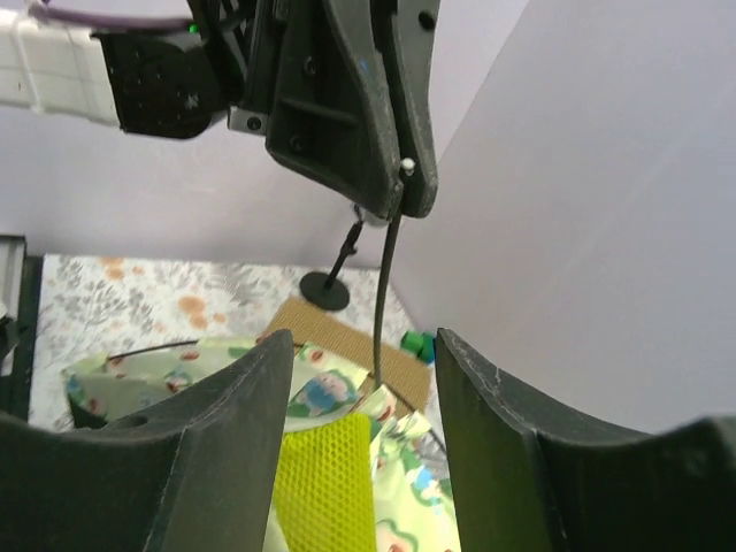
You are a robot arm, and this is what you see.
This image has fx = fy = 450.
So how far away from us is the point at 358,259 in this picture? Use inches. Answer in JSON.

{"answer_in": 44.6}

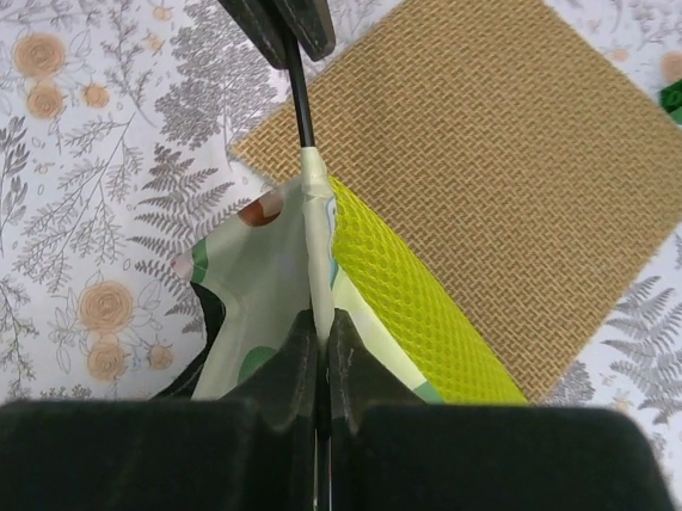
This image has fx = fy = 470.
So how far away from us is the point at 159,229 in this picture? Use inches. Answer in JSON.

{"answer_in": 14.7}

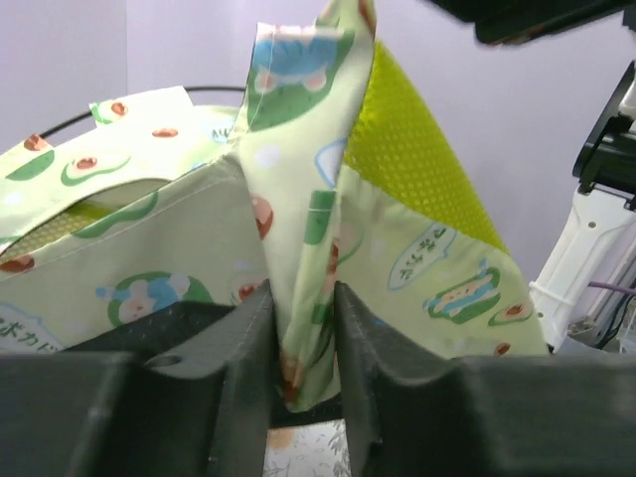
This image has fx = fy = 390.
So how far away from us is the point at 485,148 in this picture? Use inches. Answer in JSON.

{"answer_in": 26.3}

